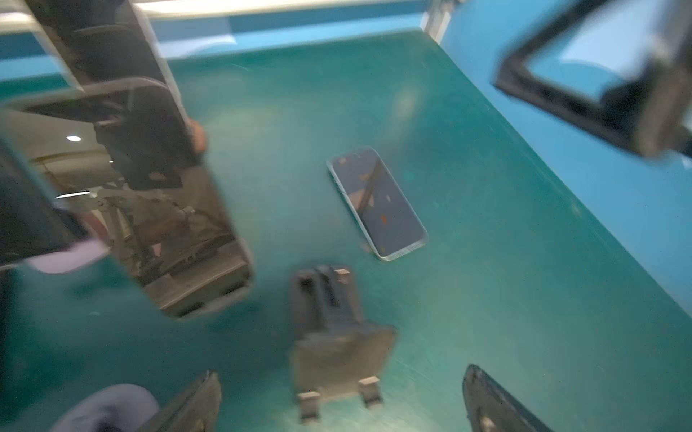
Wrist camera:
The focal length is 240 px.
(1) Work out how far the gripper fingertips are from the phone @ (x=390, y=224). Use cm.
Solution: 21.8
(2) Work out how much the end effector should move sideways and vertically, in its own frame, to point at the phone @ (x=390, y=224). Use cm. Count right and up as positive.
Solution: 6.3, -2.9
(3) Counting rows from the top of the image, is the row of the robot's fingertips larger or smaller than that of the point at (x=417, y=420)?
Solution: smaller
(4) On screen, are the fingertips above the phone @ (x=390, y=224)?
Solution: no
